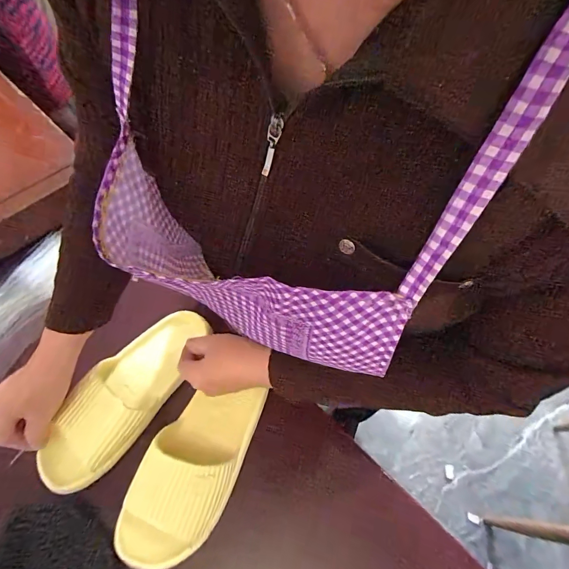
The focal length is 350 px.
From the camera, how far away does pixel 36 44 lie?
40.29 inches

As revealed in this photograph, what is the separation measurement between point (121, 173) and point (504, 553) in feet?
4.59

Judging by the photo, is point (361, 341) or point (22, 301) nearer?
point (361, 341)

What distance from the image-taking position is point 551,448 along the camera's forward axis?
114.5 centimetres

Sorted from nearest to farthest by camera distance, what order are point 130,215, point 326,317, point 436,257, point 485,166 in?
point 485,166, point 436,257, point 326,317, point 130,215

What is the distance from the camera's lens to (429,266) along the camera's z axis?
0.16 metres

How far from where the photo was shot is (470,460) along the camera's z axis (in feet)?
3.69

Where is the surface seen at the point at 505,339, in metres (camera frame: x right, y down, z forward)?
(0.184, 0.046, 0.290)

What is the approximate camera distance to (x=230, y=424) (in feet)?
1.42

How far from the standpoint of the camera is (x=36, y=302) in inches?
21.05

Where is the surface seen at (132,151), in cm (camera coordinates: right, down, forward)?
(-9.6, -8.5, 22.0)

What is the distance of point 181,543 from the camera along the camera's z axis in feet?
1.20

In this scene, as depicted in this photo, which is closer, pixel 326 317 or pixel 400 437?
pixel 326 317

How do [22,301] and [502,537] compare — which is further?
[502,537]

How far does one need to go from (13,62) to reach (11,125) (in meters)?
0.17

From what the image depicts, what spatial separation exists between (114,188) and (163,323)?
317 mm

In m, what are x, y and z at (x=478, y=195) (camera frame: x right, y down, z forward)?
(0.074, -0.033, 0.131)

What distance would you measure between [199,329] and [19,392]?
0.21 m

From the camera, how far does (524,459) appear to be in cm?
114.0

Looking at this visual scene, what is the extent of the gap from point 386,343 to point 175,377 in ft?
1.12

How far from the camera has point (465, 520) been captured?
106.9 centimetres

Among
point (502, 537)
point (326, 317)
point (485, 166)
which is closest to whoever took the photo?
point (485, 166)

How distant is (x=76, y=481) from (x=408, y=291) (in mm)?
437
